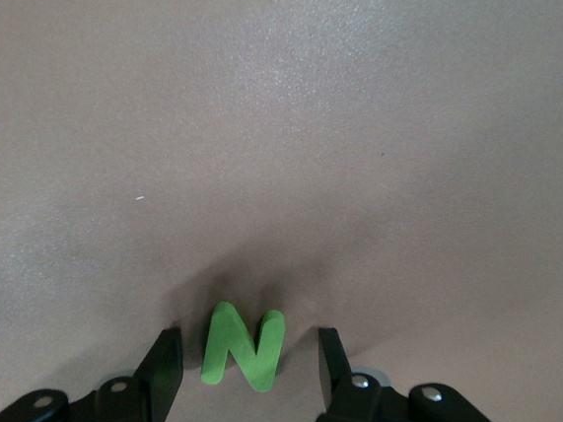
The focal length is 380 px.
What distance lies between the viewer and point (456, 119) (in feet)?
0.501

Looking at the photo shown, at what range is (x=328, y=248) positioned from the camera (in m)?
0.156

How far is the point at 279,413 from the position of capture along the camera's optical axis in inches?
6.51

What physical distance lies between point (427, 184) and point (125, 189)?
120 millimetres

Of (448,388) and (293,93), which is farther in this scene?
(293,93)

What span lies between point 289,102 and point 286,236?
0.172 feet

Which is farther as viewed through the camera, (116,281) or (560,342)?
(560,342)

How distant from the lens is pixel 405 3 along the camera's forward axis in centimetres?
14.4

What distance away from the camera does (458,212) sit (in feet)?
0.521

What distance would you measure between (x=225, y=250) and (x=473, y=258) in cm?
10.4

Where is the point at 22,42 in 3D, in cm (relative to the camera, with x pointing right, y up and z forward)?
(-9.4, 6.1, 13.5)

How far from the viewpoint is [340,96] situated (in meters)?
0.147

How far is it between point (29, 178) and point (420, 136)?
153 mm

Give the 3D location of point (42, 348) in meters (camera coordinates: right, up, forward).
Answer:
(-0.097, -0.056, 0.152)

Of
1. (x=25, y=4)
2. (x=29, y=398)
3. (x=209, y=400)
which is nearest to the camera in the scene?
(x=29, y=398)

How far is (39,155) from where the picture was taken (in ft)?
0.462

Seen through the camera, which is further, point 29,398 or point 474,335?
point 474,335

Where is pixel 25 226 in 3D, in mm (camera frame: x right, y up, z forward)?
(-99, -6, 144)

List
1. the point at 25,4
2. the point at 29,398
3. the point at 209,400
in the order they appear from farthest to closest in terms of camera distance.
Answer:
the point at 209,400, the point at 25,4, the point at 29,398

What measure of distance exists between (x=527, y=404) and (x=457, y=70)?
0.152m

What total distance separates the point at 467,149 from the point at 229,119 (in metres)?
0.097

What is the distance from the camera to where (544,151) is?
15.8cm

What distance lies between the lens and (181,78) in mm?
141
